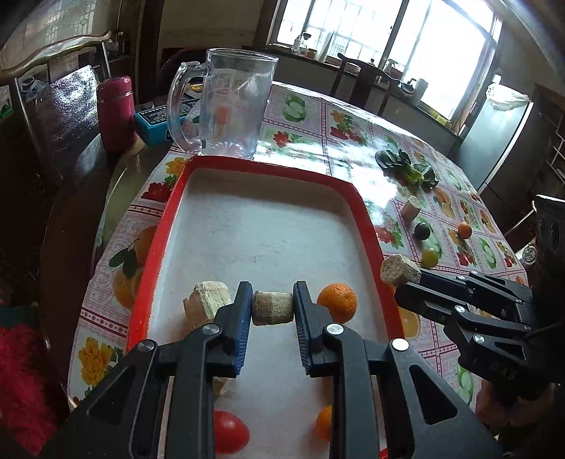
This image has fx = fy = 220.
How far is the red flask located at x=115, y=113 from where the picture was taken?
About 0.244 m.
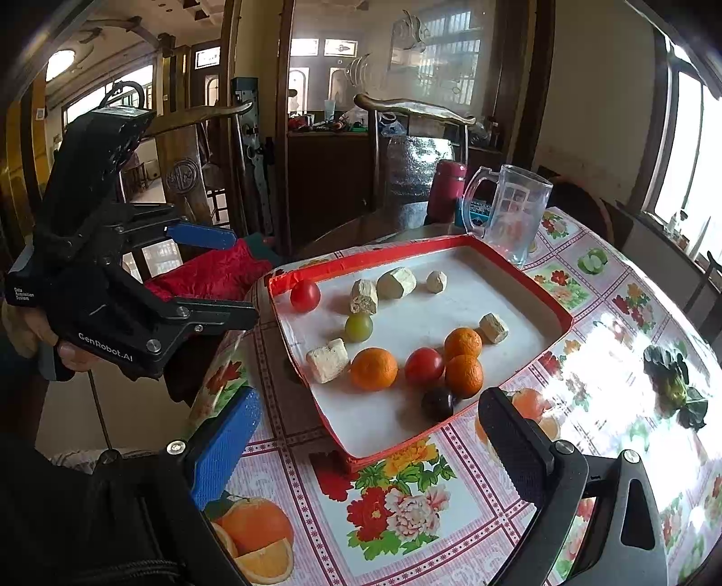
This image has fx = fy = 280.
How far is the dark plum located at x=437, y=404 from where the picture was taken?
About 0.196 m.
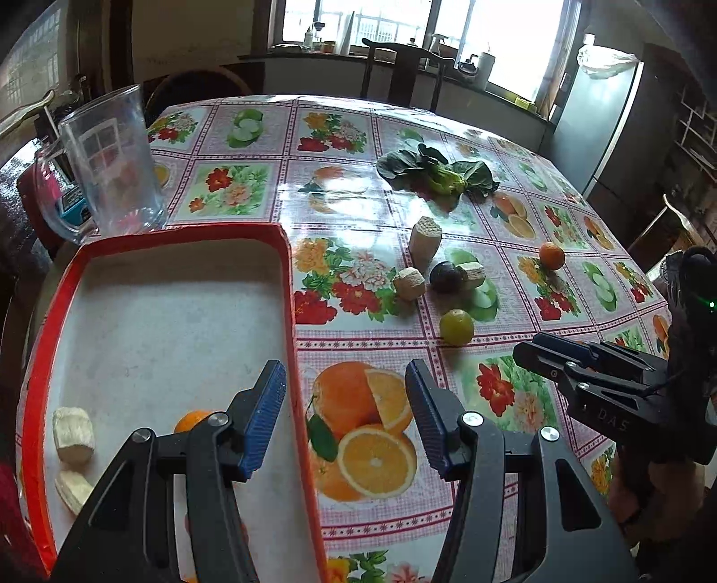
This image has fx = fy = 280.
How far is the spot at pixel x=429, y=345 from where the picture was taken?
About 0.195 m.
